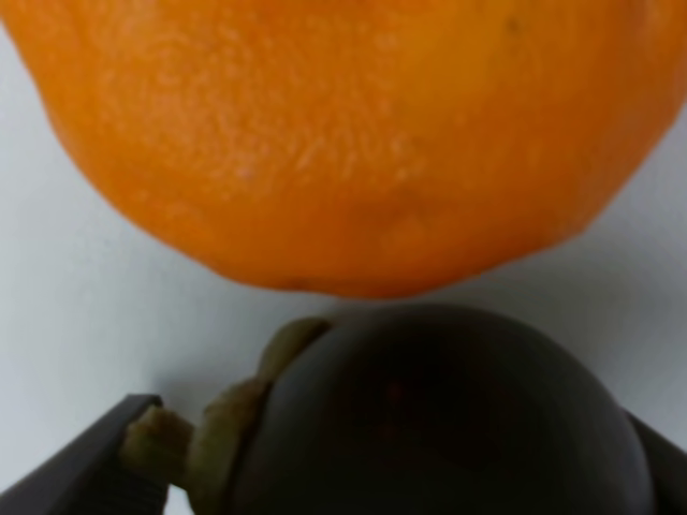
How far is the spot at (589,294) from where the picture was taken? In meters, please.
0.113m
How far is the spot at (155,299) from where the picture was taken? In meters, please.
0.116m
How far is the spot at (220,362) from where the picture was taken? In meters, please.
0.120m
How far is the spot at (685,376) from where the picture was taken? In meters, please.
0.117m
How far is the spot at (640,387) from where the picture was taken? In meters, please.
0.119m
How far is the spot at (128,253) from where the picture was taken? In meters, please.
0.113m
